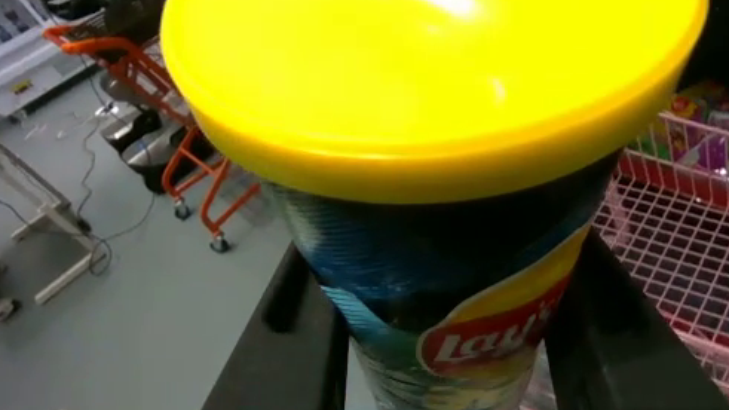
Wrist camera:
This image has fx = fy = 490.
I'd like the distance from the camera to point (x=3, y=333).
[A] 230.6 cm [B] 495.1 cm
[A]
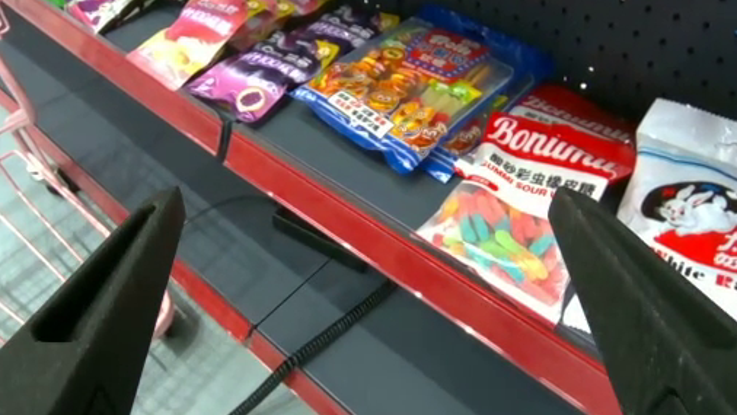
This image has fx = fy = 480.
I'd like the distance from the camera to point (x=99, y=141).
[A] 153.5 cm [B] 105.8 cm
[B]
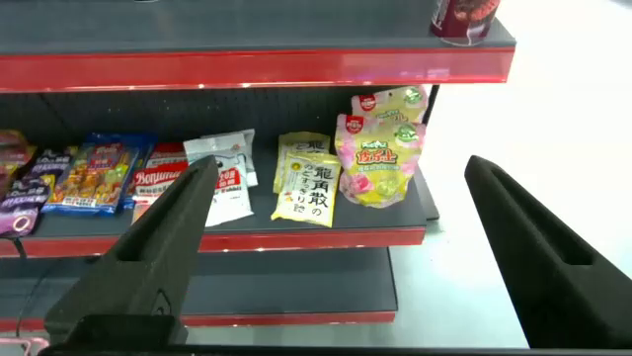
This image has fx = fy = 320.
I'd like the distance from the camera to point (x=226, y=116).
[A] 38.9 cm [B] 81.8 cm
[B]
